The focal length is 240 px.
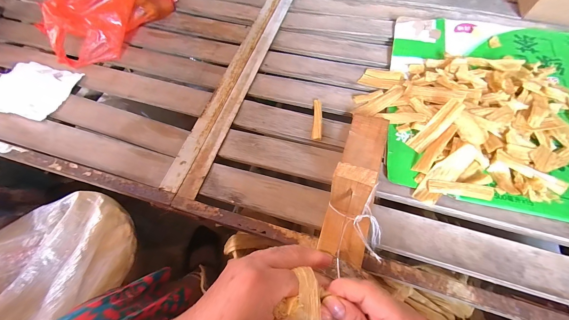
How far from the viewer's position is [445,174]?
34.9 cm

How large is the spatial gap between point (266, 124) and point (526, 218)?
413 millimetres

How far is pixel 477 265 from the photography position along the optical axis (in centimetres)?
31.2

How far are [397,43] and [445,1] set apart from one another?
0.233m

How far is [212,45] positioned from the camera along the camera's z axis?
1.804ft

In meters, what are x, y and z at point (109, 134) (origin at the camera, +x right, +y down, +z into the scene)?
(-0.327, -0.047, 0.448)

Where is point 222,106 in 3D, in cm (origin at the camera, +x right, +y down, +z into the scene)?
(-12.2, -10.4, 47.1)

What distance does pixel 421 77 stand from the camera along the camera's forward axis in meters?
0.449

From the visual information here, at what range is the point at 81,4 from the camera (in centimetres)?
50.9

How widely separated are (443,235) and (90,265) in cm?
52.2

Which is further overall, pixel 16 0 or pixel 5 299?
pixel 16 0

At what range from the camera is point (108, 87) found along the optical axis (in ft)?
1.650

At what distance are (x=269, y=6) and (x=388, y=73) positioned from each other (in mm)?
359

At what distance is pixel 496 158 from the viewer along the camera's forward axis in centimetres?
35.3

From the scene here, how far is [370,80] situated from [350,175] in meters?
0.296

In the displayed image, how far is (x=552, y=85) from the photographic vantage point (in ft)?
1.377

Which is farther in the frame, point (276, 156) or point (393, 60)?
point (393, 60)

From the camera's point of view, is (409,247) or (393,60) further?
(393,60)

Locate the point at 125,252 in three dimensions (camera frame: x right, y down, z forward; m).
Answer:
(-0.267, 0.155, 0.402)

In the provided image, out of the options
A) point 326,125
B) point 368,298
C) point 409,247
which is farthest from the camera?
point 326,125

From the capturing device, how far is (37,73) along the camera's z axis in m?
0.491

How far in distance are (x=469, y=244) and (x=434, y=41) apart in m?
0.402

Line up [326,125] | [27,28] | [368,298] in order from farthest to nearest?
[27,28] > [326,125] > [368,298]
